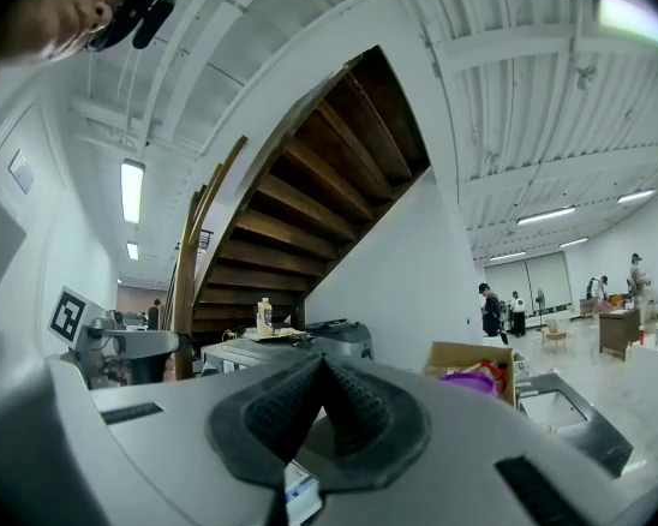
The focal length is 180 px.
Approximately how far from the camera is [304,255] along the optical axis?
1.884 m

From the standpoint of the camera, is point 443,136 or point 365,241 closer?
point 443,136

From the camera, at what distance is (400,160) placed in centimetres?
140.8

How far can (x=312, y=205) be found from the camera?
54.96 inches

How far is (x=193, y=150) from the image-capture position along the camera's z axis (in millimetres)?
1177

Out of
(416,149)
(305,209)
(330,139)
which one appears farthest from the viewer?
(416,149)

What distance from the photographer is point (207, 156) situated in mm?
1168

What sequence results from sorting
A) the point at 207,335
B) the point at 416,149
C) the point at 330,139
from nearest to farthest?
the point at 330,139
the point at 416,149
the point at 207,335

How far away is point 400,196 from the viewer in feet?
5.623

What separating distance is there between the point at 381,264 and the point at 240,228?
1.311 m

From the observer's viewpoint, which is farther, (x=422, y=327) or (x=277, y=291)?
(x=277, y=291)

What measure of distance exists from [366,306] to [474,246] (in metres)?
4.395

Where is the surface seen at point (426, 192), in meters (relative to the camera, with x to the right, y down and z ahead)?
(0.983, -0.709, 1.640)

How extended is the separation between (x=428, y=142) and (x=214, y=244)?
179.1 cm

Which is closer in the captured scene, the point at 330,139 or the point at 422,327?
the point at 330,139

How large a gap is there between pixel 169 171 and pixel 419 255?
269.6cm

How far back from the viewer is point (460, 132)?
104.5cm

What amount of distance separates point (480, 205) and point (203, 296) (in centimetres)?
404.1

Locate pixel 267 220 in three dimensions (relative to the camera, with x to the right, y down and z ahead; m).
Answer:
(-0.463, -0.321, 1.303)

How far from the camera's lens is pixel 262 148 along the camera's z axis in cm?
97.3

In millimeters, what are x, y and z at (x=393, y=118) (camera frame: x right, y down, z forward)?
(494, -1112, 1141)

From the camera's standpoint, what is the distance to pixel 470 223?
3134 millimetres

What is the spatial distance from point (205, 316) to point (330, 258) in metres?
1.458
